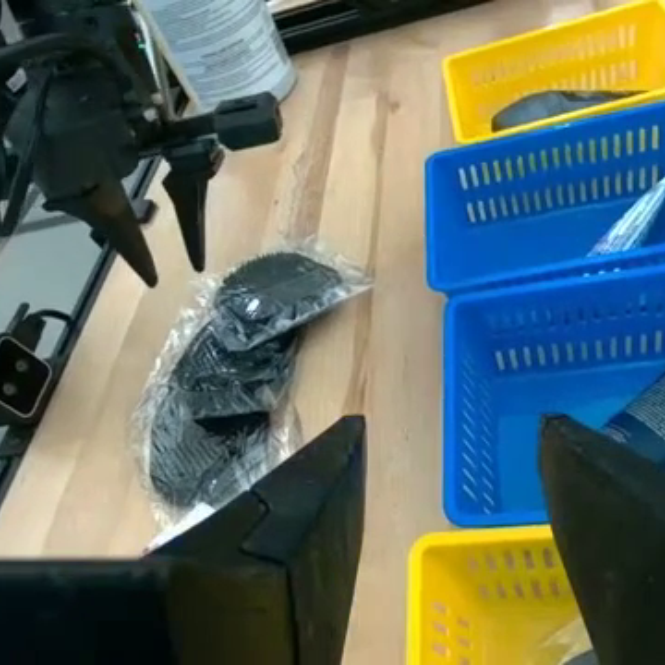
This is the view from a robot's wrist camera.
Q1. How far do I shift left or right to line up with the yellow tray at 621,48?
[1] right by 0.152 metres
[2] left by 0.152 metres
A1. [1] right by 0.152 metres

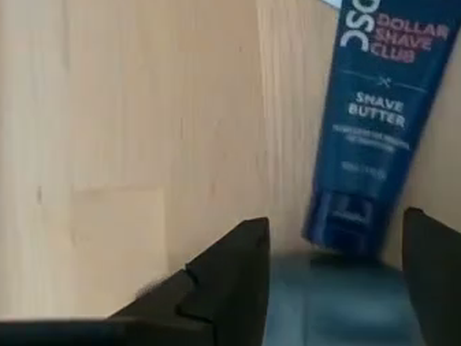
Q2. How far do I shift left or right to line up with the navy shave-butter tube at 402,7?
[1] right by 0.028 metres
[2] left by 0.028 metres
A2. [1] right by 0.028 metres

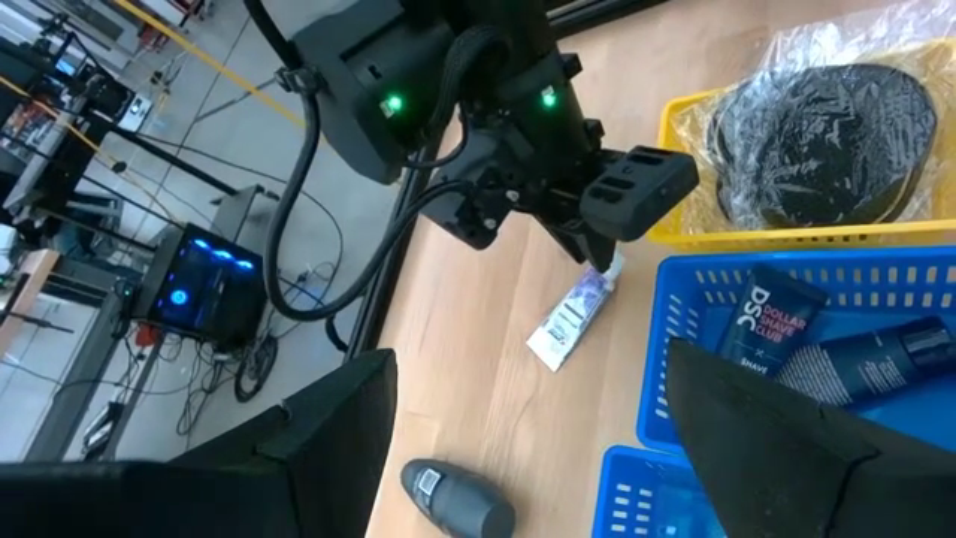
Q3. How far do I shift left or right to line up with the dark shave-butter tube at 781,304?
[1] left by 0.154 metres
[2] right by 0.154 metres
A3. [2] right by 0.154 metres

